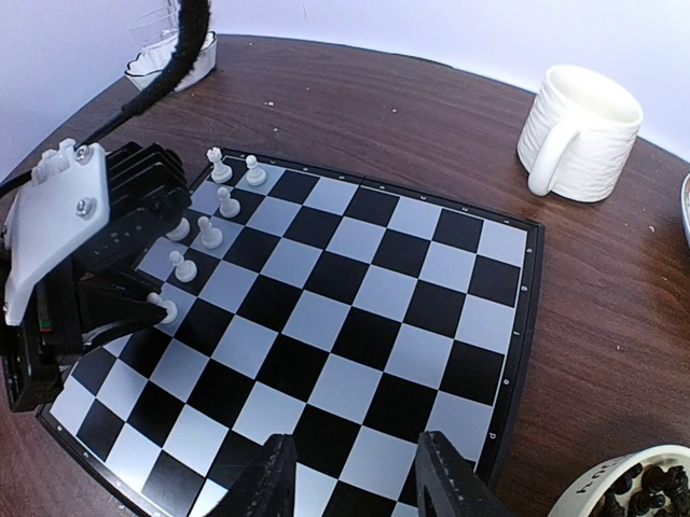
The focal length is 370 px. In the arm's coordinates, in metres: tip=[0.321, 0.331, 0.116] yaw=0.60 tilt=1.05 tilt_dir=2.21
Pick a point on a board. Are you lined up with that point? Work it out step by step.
Board: at (356, 318)
Where the gripper would land if it went straight down: (369, 468)
Error right in the picture ~ -0.005 m
Error up in the picture ~ 0.086 m
Picture right, in the arm's axes = (cos(yaw), sin(yaw)) = (cos(0.60), sin(0.60)) = (0.825, 0.565)
Picture up, in the arm's axes = (-sin(yaw), cos(yaw)) = (-0.565, 0.825)
Move = error right * picture right + error up * picture up = -0.005 * (0.825, 0.565) + 0.086 * (-0.565, 0.825) = (-0.053, 0.068) m
Target = tip + move = (0.321, 0.331) + (-0.053, 0.068) = (0.268, 0.399) m
Length of the move = sqrt((-0.053)**2 + 0.068**2) = 0.086 m
Lined up (within 0.02 m)? 0.086 >= 0.02, so no
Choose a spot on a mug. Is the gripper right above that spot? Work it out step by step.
Mug: at (583, 123)
Where the gripper would land if it went straight down: (369, 468)
Error right in the picture ~ 0.169 m
Error up in the picture ~ 0.194 m
Picture right, in the arm's axes = (cos(yaw), sin(yaw)) = (cos(0.60), sin(0.60)) = (0.825, 0.565)
Picture up, in the arm's axes = (-sin(yaw), cos(yaw)) = (-0.565, 0.825)
Move = error right * picture right + error up * picture up = 0.169 * (0.825, 0.565) + 0.194 * (-0.565, 0.825) = (0.030, 0.256) m
Target = tip + move = (0.321, 0.331) + (0.030, 0.256) = (0.351, 0.587) m
Length of the move = sqrt(0.030**2 + 0.256**2) = 0.258 m
Lined up (within 0.02 m)? 0.258 >= 0.02, so no
